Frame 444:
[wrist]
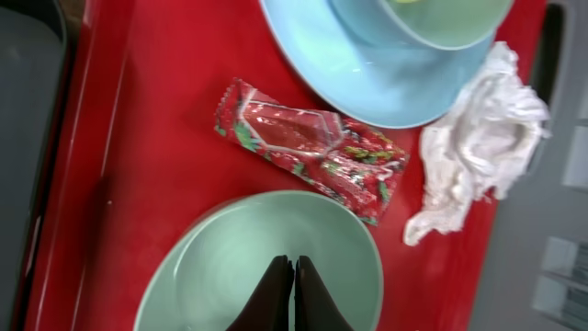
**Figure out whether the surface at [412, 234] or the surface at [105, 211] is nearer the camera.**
the surface at [105, 211]

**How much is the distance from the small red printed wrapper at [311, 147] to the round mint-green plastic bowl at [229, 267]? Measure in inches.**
roughly 3.2 inches

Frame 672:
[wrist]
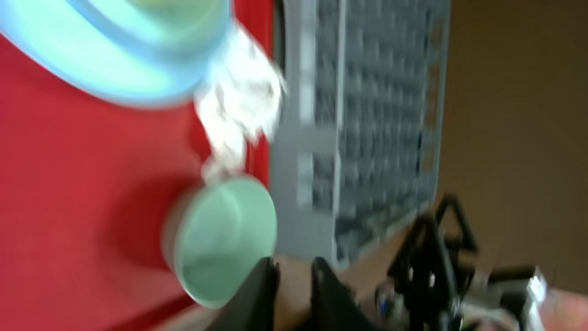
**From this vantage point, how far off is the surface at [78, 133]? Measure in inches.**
roughly 8.3 inches

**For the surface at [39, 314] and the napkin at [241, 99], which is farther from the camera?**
the napkin at [241, 99]

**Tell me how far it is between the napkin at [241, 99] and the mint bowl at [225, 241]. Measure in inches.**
roughly 5.9 inches

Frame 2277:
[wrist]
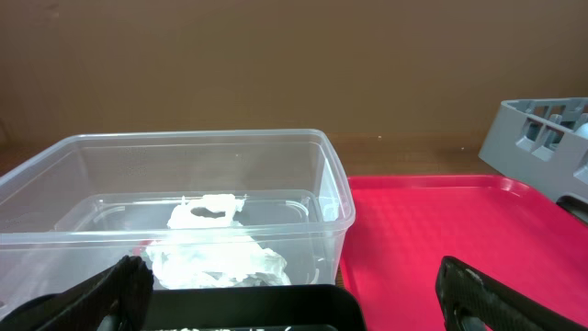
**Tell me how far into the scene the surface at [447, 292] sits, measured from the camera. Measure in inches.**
roughly 3.5 inches

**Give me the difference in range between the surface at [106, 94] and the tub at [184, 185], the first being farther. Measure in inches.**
roughly 6.4 inches

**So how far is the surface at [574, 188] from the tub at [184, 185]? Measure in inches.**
roughly 19.8 inches

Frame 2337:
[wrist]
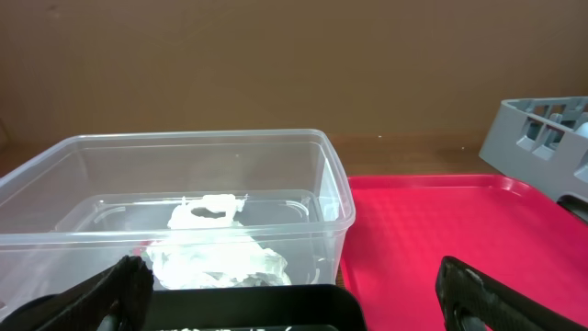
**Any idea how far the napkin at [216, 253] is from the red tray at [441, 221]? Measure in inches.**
roughly 10.9 inches

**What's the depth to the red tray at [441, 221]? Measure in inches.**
roughly 14.8 inches

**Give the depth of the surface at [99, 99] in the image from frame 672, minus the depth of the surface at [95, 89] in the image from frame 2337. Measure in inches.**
-13.1 inches

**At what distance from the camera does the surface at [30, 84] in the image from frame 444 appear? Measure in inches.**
roughly 4.9 inches

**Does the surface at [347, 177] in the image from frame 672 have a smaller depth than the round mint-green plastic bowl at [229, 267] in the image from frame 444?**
no

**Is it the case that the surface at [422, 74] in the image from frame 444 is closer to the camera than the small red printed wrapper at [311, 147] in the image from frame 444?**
no

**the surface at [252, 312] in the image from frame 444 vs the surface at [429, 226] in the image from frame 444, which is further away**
the surface at [429, 226] in the image from frame 444

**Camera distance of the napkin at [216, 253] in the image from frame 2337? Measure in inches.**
roughly 10.6 inches

